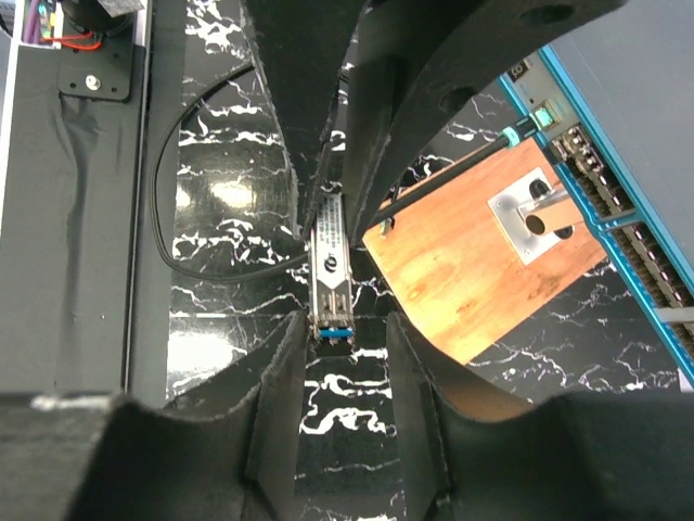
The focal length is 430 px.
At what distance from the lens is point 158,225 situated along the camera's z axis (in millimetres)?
463

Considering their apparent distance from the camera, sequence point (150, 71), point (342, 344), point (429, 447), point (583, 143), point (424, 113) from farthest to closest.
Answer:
point (150, 71), point (583, 143), point (342, 344), point (424, 113), point (429, 447)

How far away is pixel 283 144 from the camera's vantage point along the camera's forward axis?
0.114 meters

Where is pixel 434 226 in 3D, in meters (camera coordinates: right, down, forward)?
(0.104, -0.049, 0.533)

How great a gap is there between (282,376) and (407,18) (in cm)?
8.4

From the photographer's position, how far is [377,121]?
11.3 centimetres

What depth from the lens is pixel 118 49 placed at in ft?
1.524

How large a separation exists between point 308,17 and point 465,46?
0.099 feet

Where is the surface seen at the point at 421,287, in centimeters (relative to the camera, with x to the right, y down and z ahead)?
(8.5, 2.7, 51.8)

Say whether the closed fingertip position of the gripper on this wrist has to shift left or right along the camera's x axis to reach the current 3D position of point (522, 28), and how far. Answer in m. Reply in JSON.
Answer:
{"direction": "right", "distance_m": 0.032}

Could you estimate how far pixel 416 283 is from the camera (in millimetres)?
517

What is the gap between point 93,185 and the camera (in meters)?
0.449

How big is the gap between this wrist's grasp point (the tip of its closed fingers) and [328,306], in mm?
9

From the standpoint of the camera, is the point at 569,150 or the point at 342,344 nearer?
the point at 342,344

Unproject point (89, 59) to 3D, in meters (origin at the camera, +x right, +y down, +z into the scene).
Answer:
(-0.285, -0.224, 0.457)

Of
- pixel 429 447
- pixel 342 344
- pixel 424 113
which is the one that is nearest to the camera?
pixel 429 447

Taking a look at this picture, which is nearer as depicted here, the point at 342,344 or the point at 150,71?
the point at 342,344

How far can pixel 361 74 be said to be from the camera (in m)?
0.131

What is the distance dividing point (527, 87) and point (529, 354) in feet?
1.317

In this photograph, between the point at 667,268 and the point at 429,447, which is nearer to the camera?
the point at 429,447

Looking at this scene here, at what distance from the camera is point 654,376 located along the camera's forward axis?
1.988 feet

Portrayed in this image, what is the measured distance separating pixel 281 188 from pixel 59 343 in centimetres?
28.3

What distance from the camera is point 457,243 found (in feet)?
1.763

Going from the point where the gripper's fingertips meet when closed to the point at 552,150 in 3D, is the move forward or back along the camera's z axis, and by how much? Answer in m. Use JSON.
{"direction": "forward", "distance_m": 0.101}

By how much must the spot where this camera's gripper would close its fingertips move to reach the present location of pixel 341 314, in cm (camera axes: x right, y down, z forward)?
(-0.2, -0.3, -0.5)

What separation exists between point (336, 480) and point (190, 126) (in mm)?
437

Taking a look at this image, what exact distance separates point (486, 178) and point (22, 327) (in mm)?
554
